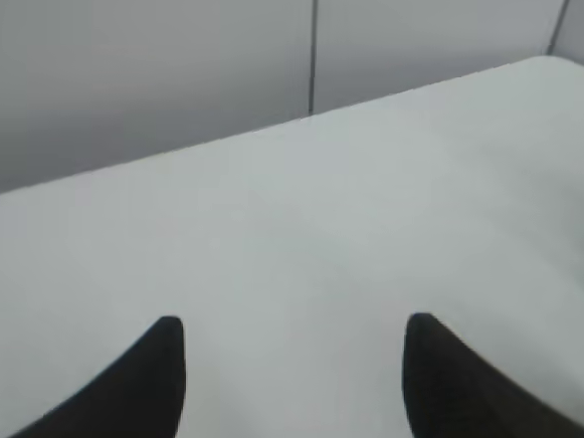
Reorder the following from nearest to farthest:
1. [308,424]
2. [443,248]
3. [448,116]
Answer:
[308,424] < [443,248] < [448,116]

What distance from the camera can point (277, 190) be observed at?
1.311ft

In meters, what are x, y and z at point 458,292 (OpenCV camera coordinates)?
(0.111, 0.049, 0.335)

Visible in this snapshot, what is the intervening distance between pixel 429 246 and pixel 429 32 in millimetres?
376

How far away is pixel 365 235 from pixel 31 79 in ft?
1.007

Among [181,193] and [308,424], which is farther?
[181,193]

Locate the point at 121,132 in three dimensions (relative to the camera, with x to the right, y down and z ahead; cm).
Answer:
(-16.9, -8.6, 48.7)

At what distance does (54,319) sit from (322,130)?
0.954 feet

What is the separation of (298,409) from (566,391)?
14.9 cm

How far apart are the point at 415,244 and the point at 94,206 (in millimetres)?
240

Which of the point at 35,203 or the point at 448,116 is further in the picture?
the point at 448,116

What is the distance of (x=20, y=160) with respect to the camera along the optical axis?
451 millimetres

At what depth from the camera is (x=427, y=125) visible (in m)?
0.510

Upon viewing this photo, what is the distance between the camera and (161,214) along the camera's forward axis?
0.369 meters

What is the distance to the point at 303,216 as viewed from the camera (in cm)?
37.7

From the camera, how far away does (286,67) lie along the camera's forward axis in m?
0.548

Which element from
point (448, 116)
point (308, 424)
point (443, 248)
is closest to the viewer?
point (308, 424)

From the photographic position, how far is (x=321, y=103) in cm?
60.9

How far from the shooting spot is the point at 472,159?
473 mm

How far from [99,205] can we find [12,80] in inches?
5.49

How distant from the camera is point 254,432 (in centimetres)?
25.1

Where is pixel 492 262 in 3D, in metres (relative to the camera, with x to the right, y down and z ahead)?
(0.146, 0.032, 0.366)
